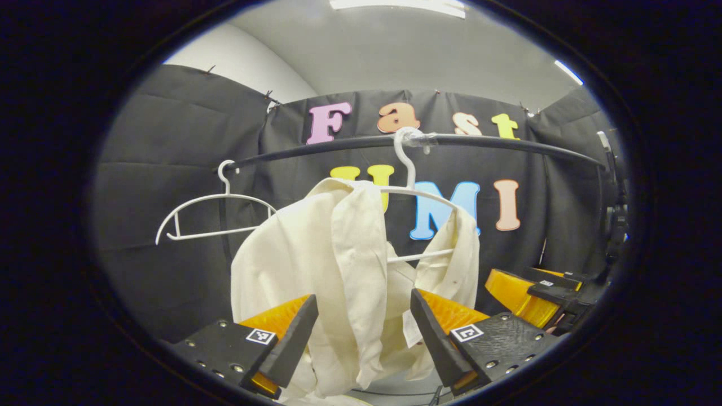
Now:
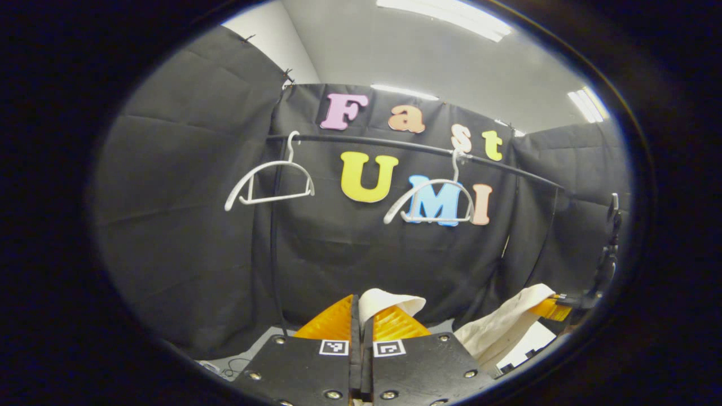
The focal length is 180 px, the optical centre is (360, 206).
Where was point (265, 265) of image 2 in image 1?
hidden
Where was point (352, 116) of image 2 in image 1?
[336, 127]
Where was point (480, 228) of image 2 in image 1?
[510, 234]
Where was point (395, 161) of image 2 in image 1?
[390, 169]
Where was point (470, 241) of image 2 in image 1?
[500, 250]
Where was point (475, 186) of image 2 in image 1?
[496, 183]
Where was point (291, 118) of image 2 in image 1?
[278, 141]
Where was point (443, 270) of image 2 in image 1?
hidden
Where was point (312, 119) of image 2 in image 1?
[298, 138]
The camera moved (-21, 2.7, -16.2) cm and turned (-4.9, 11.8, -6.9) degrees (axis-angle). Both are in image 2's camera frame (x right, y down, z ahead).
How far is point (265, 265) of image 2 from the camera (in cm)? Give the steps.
Same point in image 1: hidden, so can't triangulate
Estimated depth ≈ 99.8 cm
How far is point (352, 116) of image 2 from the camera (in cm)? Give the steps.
Same point in image 1: (336, 127)
Lens distortion: too large to triangulate
Estimated depth ≈ 104.0 cm
